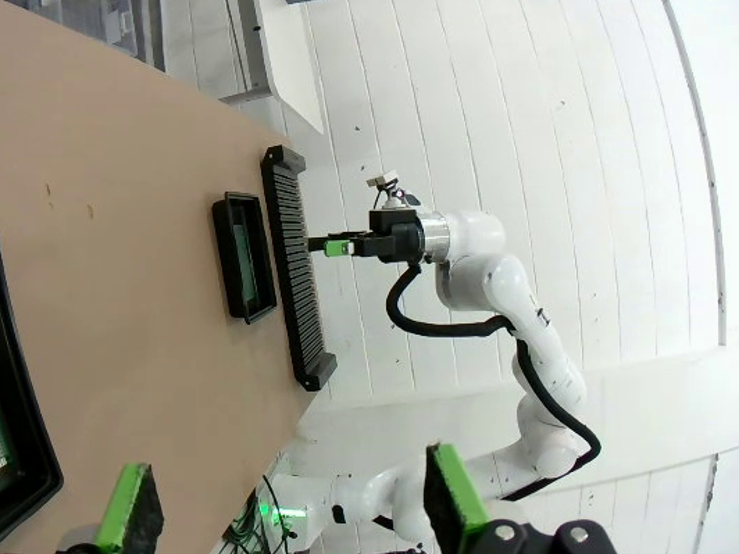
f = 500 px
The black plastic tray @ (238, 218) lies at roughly 76.4 cm from the camera.
